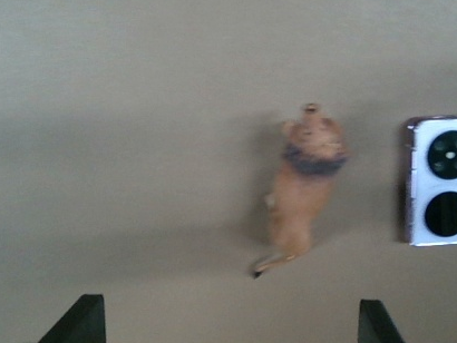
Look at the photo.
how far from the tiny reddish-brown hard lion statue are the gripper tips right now 0.090 m.
